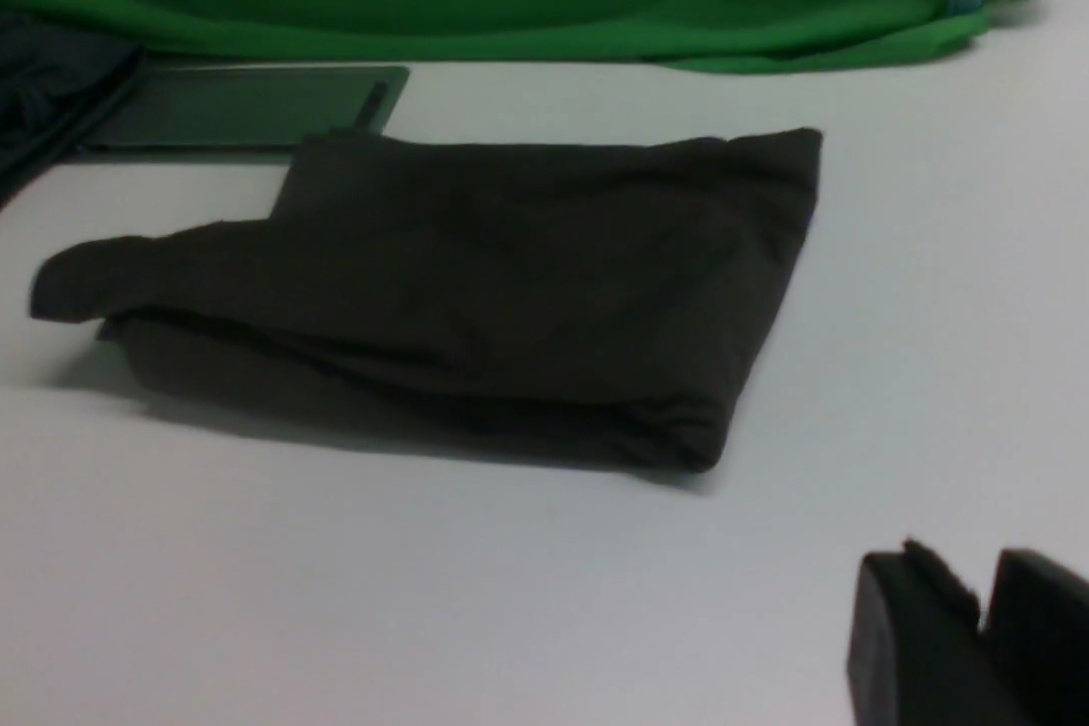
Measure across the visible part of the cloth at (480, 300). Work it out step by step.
Actual size ≈ 37.9 cm
Edge pixels: (31, 303), (780, 299)
Size in the image = √((780 − 31)² + (303 − 299)²) = 749 px
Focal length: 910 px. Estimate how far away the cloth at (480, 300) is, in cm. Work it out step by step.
Distance = focal length × actual size ÷ size in the image = 910 × 37.9 ÷ 749 = 46.0 cm
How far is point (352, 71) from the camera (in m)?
0.676
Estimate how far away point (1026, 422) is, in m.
0.416
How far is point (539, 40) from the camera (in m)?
0.654
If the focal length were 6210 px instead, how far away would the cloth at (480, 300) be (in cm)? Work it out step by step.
Distance = focal length × actual size ÷ size in the image = 6210 × 37.9 ÷ 749 = 314.2 cm
